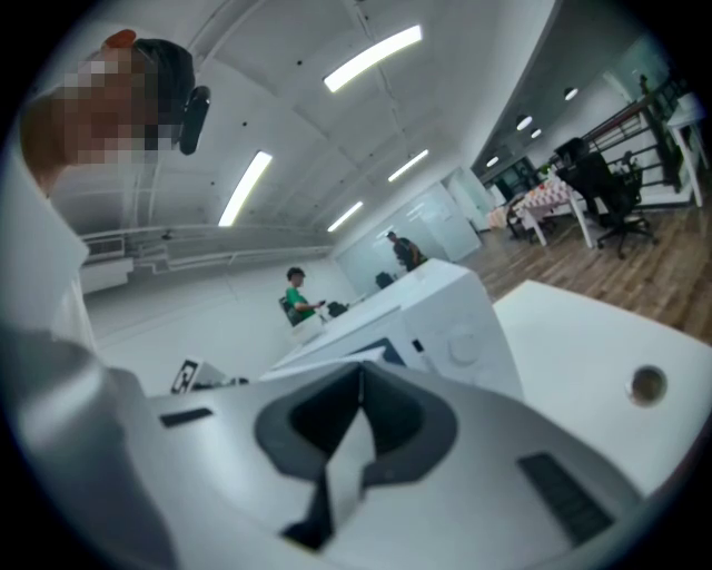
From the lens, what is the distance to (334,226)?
15.054 ft

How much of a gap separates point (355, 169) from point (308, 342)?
16.033 ft

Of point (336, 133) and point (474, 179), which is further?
point (474, 179)

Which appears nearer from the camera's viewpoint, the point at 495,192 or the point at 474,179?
the point at 495,192

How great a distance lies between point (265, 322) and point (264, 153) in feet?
9.49

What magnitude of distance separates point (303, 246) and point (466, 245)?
478.7 cm

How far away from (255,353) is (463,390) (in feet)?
11.13

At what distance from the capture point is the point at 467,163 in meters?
3.79

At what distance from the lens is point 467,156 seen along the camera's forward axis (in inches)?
140.93

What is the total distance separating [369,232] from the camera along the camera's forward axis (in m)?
5.30

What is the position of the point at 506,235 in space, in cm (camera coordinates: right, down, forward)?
(362.9, -109.6, 330.9)

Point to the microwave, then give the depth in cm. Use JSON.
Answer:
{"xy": [445, 317], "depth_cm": 17.4}

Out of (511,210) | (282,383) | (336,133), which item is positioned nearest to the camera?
(282,383)

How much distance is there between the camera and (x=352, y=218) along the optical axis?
5406 mm

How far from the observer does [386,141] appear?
3.63 metres

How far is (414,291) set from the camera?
9.50 inches

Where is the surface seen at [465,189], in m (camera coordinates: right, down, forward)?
(3.283, -2.810, 4.371)

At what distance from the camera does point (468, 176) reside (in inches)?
157.93
